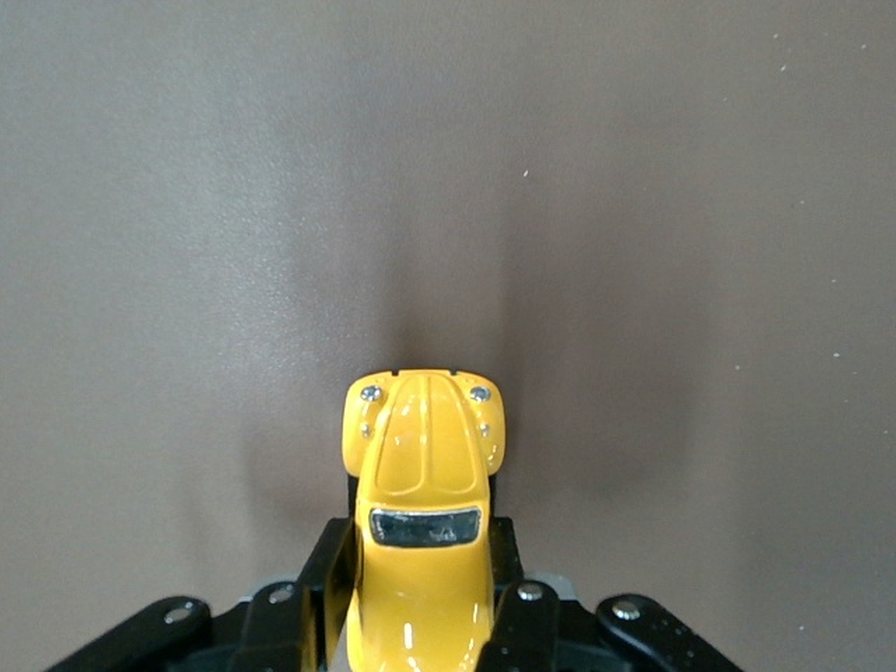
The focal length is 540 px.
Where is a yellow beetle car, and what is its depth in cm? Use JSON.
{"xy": [422, 430], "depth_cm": 14.4}
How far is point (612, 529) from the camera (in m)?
0.18
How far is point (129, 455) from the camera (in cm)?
16.5
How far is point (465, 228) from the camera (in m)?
0.17
